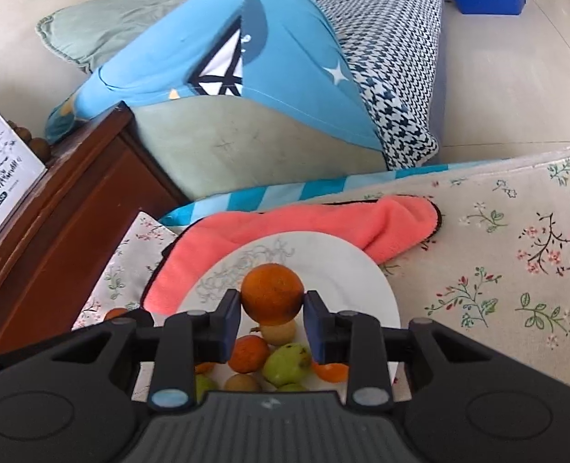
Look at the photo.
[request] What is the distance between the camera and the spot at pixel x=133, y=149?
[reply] It's 45.6 centimetres away.
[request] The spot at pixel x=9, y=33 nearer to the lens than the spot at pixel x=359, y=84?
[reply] Nope
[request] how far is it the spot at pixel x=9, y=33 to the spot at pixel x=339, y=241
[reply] That's roughly 88.7 centimetres.
